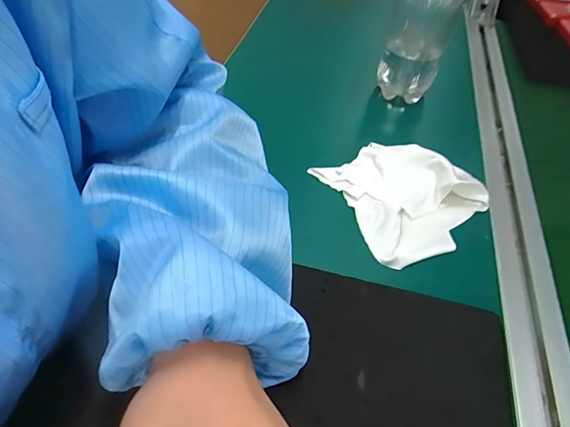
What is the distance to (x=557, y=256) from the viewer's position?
3.839 feet

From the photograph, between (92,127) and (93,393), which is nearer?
(93,393)

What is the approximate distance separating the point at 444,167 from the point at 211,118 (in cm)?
20.4

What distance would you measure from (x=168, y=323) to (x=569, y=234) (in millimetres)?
1242

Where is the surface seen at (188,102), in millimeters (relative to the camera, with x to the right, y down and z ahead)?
(-65, -75, 273)

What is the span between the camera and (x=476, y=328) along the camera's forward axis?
0.901 feet

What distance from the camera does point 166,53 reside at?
0.241 m

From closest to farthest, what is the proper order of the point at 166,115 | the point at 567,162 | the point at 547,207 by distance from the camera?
the point at 166,115 < the point at 567,162 < the point at 547,207

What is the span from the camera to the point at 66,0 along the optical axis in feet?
0.613

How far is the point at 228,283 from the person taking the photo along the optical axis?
177 mm

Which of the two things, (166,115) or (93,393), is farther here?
(166,115)

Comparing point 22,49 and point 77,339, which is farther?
point 77,339

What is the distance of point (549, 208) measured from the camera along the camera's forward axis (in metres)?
1.084

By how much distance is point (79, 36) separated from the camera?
0.197 metres

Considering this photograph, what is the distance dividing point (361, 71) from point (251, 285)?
1.650 feet

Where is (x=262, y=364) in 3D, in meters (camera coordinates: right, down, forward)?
(-0.013, 0.084, 0.225)

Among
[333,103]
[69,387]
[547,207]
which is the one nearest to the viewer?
[69,387]

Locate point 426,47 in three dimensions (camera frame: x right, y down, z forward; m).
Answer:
(0.155, -0.181, 0.446)

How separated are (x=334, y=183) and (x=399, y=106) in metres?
0.156

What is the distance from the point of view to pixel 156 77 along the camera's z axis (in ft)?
0.756

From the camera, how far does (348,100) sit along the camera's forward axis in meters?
0.700

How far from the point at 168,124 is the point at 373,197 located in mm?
181

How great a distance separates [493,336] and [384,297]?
75 mm
